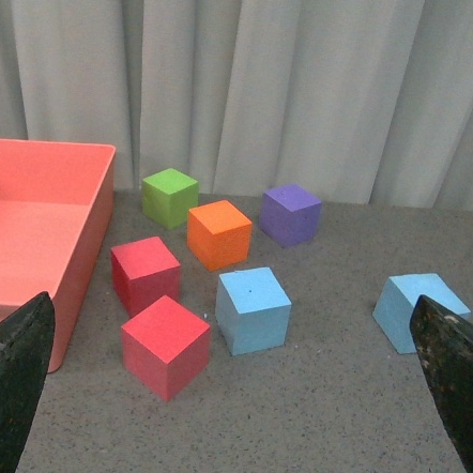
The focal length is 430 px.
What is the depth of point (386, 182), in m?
0.729
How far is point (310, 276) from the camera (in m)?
0.558
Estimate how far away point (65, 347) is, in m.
0.426
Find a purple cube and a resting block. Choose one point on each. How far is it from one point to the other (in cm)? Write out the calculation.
Purple cube: pixel (289, 216), depth ≈ 57.9 cm
Resting block: pixel (146, 270), depth ≈ 45.6 cm
Difference across the image ≈ 19.1 cm
Depth difference = 57.9 − 45.6 = 12.3 cm
Total distance = √(difference across the image² + depth difference²) = √(19.1² + 12.3²) = 22.7 cm
